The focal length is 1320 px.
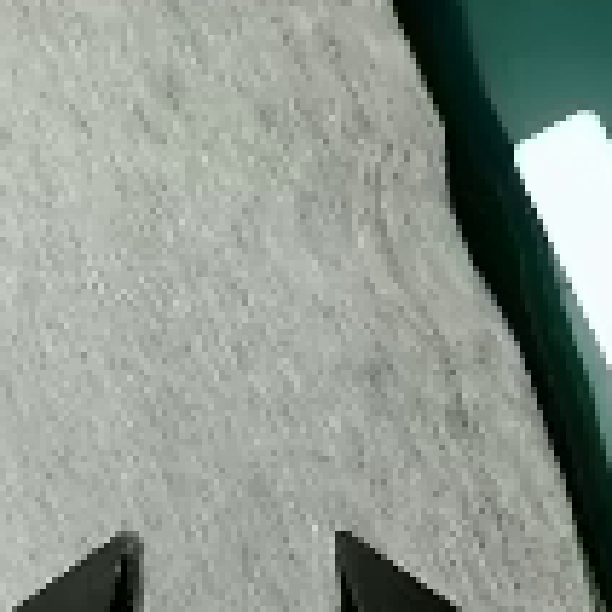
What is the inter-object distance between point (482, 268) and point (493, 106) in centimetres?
3.1

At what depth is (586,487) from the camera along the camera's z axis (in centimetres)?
26.2

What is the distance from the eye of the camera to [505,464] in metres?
0.270

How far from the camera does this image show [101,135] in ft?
0.986

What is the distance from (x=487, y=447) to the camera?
27.1 centimetres

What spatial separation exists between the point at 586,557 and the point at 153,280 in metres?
0.112

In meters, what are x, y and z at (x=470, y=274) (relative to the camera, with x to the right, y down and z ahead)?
(0.032, -0.006, 0.263)

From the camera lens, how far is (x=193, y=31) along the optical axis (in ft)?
0.924

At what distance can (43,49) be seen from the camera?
30.4 cm

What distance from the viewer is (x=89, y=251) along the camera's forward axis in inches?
12.23

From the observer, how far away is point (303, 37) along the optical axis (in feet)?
0.882

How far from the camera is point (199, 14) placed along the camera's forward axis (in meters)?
0.280

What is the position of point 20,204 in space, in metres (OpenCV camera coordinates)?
(-0.070, -0.025, 0.319)

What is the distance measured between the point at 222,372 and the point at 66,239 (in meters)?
0.051

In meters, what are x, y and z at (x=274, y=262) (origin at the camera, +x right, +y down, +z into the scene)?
(-0.007, -0.009, 0.285)

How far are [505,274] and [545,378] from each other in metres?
0.022

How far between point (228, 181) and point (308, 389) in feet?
0.159
